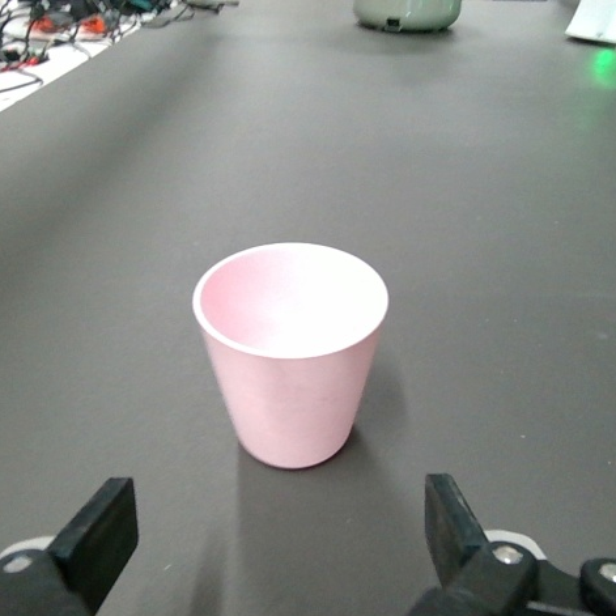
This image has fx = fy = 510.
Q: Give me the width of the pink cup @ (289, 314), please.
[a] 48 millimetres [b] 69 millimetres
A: [b]
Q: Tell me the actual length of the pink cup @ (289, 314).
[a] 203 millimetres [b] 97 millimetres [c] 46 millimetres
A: [b]
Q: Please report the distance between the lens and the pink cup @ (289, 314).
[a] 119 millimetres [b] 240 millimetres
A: [b]
